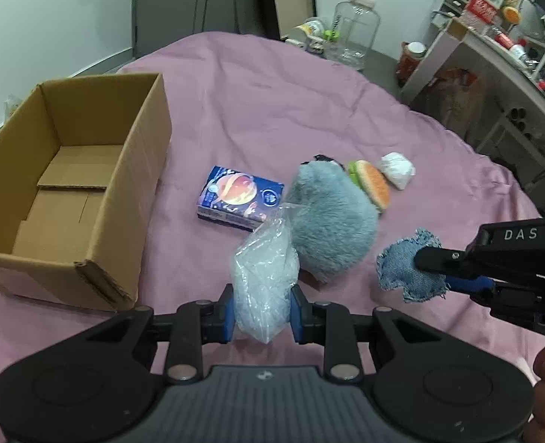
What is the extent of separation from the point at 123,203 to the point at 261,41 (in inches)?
19.81

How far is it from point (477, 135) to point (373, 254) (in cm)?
81.1

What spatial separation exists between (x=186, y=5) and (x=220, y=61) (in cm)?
97.4

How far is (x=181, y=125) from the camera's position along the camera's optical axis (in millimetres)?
320

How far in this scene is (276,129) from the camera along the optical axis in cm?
34.8

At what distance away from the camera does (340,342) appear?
2.91 inches

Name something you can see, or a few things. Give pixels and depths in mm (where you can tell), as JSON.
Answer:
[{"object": "crumpled clear plastic bag", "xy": [265, 279]}, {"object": "grey fluffy plush", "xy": [332, 221], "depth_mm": 192}, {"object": "clear jar", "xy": [356, 27]}, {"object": "blue printed carton", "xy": [238, 197], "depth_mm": 249}, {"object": "open cardboard box", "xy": [91, 206], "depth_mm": 230}]

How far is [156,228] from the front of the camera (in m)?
0.24

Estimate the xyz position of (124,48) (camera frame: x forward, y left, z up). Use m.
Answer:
(1.206, 0.836, 0.996)

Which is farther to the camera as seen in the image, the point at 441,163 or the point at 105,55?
the point at 105,55

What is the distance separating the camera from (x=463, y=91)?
0.65 meters

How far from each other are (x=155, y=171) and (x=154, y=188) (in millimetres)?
16

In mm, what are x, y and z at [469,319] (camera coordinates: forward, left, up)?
(216, -199, -97)

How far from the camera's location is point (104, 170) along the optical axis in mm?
254

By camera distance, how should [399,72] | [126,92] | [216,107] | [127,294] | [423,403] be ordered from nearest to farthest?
[423,403], [127,294], [126,92], [216,107], [399,72]

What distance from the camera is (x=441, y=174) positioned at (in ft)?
1.22

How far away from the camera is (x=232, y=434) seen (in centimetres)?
4.0

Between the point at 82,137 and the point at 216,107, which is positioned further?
the point at 216,107
